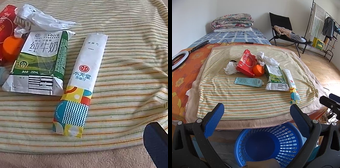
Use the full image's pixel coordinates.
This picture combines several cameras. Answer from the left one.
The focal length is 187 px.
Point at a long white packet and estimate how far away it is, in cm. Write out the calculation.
Position in the image: (81, 83)
Edge pixels: (69, 80), (94, 87)
Span in the image = sqrt((94 - 69)^2 + (87 - 80)^2) = 26 px
Real span: about 3.6 cm
Depth = focal length * real span / span in the image = 187 * 3.6 / 26 = 25.9 cm
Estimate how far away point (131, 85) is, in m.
0.254
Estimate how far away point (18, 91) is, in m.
0.273
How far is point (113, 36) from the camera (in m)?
0.341
